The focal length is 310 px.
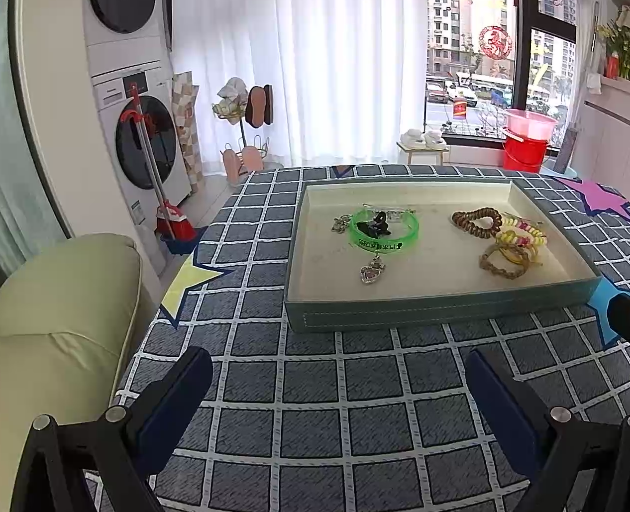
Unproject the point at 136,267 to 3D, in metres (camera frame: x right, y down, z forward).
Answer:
(-0.327, 0.019, 0.494)

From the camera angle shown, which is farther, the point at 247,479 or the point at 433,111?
the point at 433,111

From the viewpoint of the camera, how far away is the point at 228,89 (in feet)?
5.044

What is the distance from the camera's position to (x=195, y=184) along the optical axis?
6.067 ft

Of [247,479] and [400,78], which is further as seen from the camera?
[400,78]

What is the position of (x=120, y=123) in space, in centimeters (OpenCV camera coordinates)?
(-88.6, -59.2, 108.8)

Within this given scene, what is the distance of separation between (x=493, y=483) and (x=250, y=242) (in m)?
0.321

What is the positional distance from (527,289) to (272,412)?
20.9 cm

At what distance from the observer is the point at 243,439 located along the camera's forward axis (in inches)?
6.58

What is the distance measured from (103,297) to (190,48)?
74.02 inches

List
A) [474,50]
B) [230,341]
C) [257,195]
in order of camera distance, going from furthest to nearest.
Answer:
[474,50] → [257,195] → [230,341]

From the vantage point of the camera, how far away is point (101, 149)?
2.474ft

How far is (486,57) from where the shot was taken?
147.8cm

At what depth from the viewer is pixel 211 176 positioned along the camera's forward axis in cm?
204.7

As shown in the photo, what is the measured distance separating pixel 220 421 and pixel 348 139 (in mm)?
1856

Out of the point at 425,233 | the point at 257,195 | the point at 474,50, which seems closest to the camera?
the point at 425,233

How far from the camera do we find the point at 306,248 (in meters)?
0.317

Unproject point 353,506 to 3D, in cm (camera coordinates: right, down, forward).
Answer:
(1.8, 13.8, 12.7)

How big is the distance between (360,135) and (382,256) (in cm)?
168.5

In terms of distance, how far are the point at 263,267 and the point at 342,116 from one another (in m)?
1.671

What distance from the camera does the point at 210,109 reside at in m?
1.770

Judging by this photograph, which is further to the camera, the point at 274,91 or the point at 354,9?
the point at 274,91

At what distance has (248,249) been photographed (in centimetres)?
33.3
